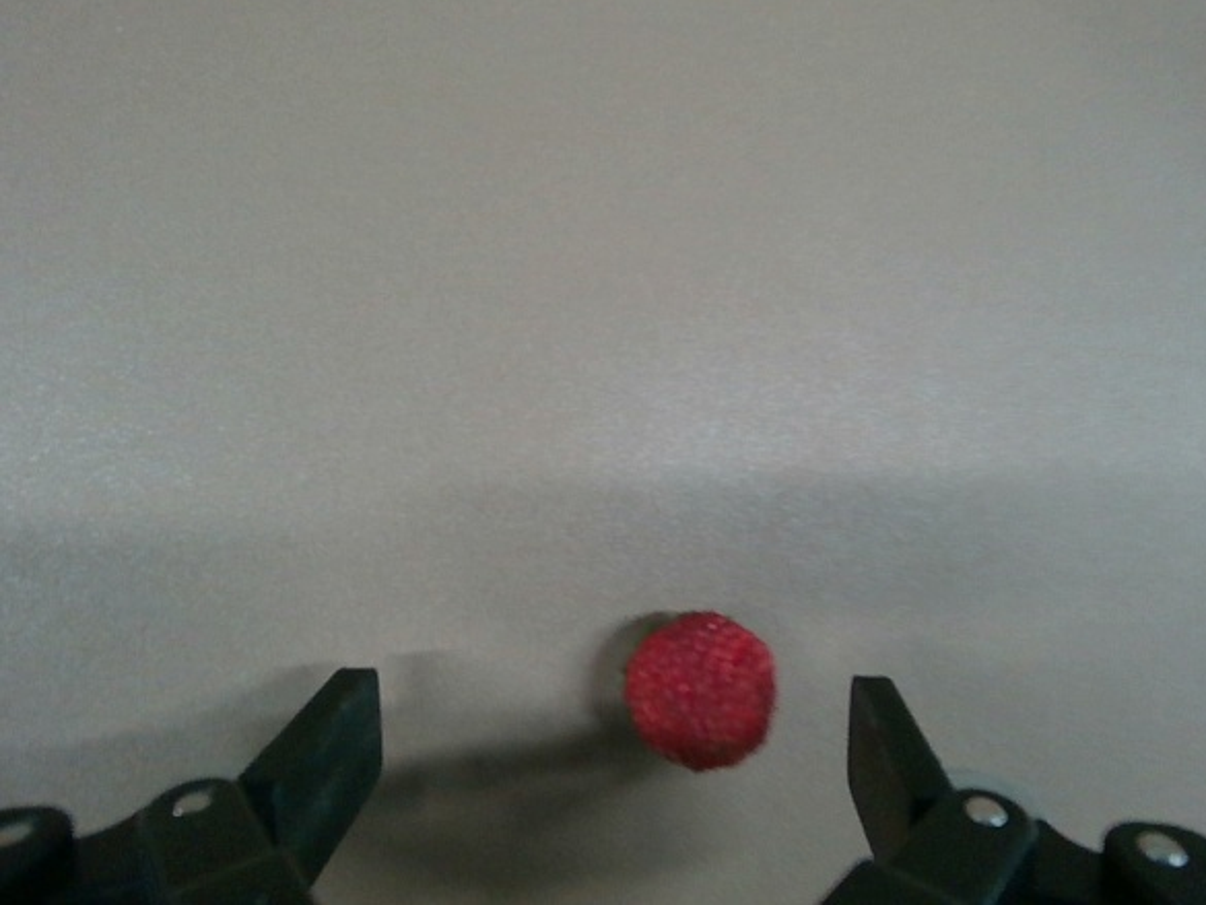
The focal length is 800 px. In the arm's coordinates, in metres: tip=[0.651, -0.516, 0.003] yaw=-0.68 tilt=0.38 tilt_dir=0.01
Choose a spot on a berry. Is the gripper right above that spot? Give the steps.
Berry: pixel (701, 689)
Where the gripper would land: (609, 714)
Offset right in the image ~ 0.016 m
Offset up in the image ~ 0.007 m
Image right, in the arm's axes = (cos(yaw), sin(yaw)) = (cos(-0.68), sin(-0.68)) = (0.778, -0.629)
Image up, in the arm's axes = (-sin(yaw), cos(yaw)) = (0.629, 0.778)
Move = offset right * image right + offset up * image up = 0.016 * (0.778, -0.629) + 0.007 * (0.629, 0.778) = (0.017, -0.005) m
Target = tip + move = (0.651, -0.516) + (0.017, -0.005) = (0.668, -0.521) m
Length of the move = sqrt(0.017**2 + (-0.005)**2) = 0.018 m
Lined up (within 0.02 m)? 0.018 < 0.02, so yes
